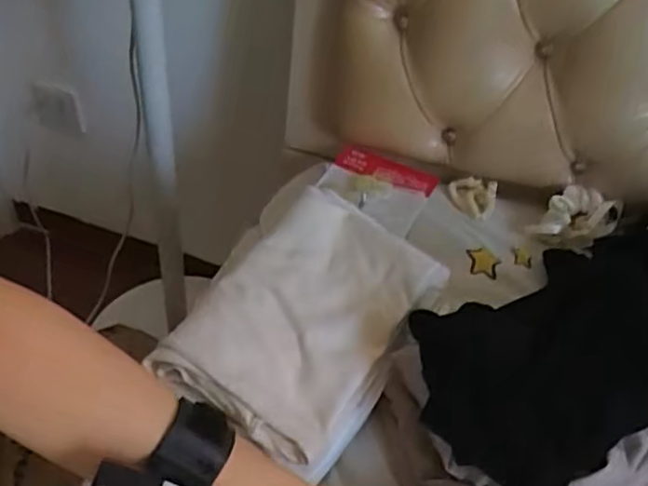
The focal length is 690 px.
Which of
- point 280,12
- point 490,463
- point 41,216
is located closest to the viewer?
point 490,463

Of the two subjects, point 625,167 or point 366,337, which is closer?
point 366,337

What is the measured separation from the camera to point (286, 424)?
0.522 meters

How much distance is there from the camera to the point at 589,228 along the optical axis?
0.770 meters

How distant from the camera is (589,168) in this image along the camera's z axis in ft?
2.555

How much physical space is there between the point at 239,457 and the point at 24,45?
0.906m

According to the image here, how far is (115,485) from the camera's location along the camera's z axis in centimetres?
31.4

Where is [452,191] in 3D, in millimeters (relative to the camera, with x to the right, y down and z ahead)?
(151, -61, 807)

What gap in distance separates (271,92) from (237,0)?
0.169 metres

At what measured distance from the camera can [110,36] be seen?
2.943 ft

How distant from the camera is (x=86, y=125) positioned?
3.610 ft

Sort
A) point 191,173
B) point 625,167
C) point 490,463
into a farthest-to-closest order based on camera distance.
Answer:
1. point 191,173
2. point 625,167
3. point 490,463

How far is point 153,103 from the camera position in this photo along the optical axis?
94.9 centimetres

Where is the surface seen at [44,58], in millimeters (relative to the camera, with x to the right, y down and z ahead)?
(-428, -282, 1052)

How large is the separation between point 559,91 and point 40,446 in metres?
0.629

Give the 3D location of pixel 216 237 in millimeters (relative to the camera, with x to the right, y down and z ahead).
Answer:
(-181, -9, 1156)

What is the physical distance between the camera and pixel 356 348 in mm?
564

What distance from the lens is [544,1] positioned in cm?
81.4

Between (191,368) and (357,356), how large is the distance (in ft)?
0.442

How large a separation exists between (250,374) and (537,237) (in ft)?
1.245

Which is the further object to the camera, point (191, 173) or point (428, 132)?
point (191, 173)

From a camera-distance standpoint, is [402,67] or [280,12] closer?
[280,12]

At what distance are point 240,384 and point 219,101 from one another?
45.7 centimetres
